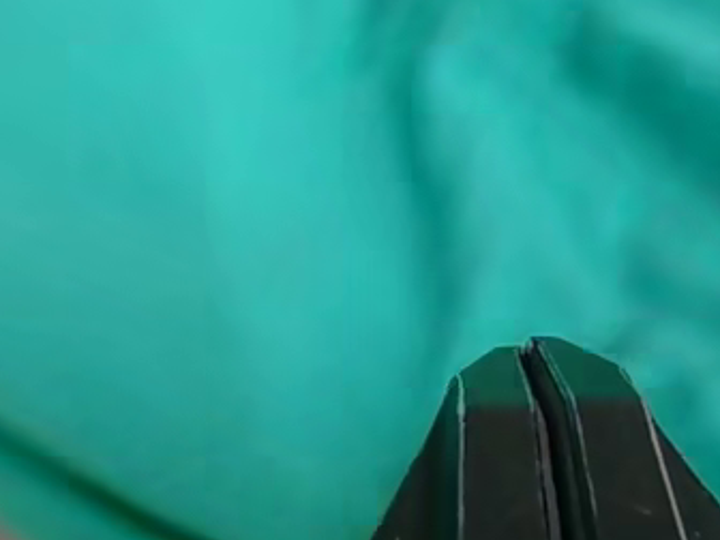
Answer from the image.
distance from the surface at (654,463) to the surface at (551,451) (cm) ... 0.9
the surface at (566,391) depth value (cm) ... 7.3
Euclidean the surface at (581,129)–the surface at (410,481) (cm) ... 11.6
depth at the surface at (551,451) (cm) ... 6.9
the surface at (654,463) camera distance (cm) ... 6.6
